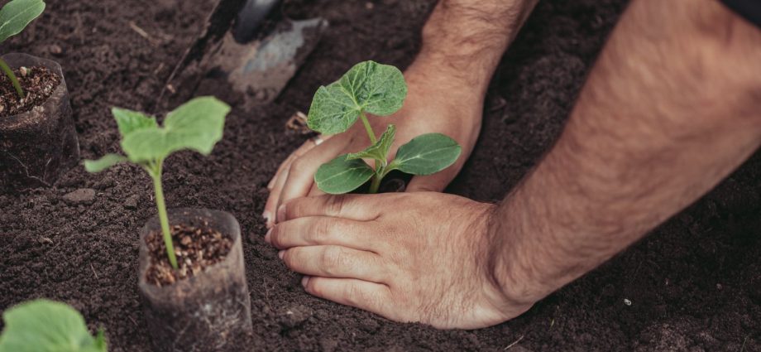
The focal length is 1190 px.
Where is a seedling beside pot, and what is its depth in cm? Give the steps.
Location: (378, 103)
Edges: (322, 86), (429, 174)
Apparent size = √((429 − 322)² + (174 − 86)²) = 139 px
Real size ≈ 10.5 cm
Distance = focal length × real size ÷ apparent size = 1190 × 10.5 ÷ 139 = 89.9 cm
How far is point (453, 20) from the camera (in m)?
1.090
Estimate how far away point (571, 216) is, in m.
0.798
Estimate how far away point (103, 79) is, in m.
1.089
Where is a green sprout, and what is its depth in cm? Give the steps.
Location: (165, 142)
Edges: (98, 171), (208, 97)
Apparent size = √((208 − 98)² + (171 − 97)²) = 133 px
Real size ≈ 7.9 cm
Distance = focal length × real size ÷ apparent size = 1190 × 7.9 ÷ 133 = 70.7 cm
